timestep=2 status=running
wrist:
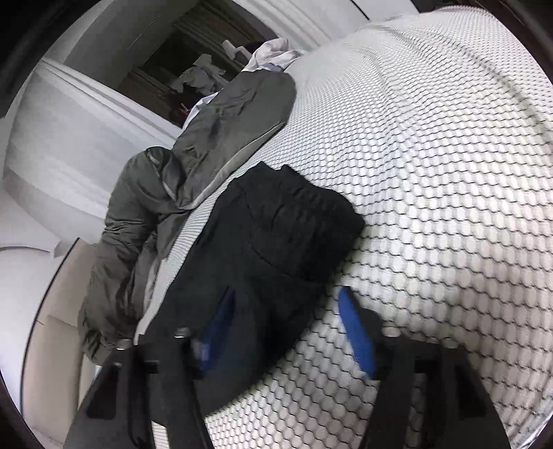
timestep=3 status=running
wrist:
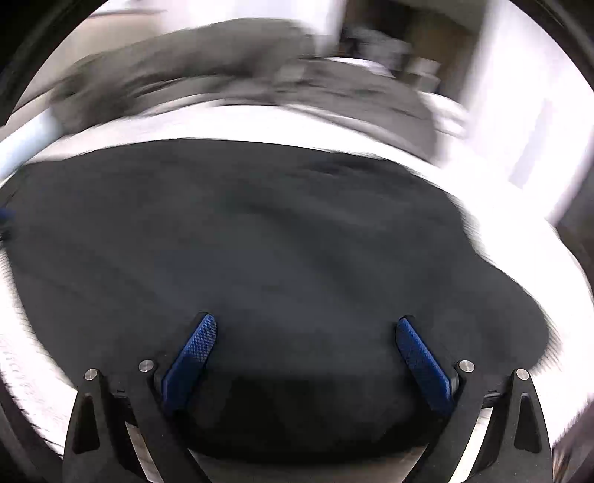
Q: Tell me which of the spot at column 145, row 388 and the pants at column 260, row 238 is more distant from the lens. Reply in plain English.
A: Depth comparison of the spot at column 145, row 388 and the pants at column 260, row 238: the farther is the pants at column 260, row 238.
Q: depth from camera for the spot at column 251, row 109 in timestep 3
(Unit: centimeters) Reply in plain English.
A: The z-distance from the camera to the spot at column 251, row 109 in timestep 3 is 44.4 cm.
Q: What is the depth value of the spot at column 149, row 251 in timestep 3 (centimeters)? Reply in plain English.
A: The distance from the camera to the spot at column 149, row 251 in timestep 3 is 12.4 cm.
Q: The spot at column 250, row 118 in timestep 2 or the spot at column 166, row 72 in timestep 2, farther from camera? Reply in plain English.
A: Between the spot at column 250, row 118 in timestep 2 and the spot at column 166, row 72 in timestep 2, the more distant from the lens is the spot at column 166, row 72 in timestep 2.
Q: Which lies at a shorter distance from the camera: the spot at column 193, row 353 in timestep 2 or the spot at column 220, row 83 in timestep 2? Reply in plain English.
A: In the comparison between the spot at column 193, row 353 in timestep 2 and the spot at column 220, row 83 in timestep 2, the closer to the camera is the spot at column 193, row 353 in timestep 2.
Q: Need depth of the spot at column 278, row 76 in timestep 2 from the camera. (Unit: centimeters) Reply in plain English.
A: From the look of it, the spot at column 278, row 76 in timestep 2 is 56.1 cm from the camera.
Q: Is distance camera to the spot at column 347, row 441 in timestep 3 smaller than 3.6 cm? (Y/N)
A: N
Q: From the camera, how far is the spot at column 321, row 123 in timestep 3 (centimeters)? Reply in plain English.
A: In camera coordinates, the spot at column 321, row 123 in timestep 3 has a depth of 41.7 cm.
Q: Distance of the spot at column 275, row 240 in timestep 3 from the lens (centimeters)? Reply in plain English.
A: From the look of it, the spot at column 275, row 240 in timestep 3 is 14.6 cm from the camera.
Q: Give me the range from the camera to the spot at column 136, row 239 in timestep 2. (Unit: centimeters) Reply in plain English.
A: Relative to the camera, the spot at column 136, row 239 in timestep 2 sits at a depth of 68.6 cm.
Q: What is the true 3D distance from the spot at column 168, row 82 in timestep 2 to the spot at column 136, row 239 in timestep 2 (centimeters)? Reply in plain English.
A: The real-world distance between the spot at column 168, row 82 in timestep 2 and the spot at column 136, row 239 in timestep 2 is approximately 297.8 cm.
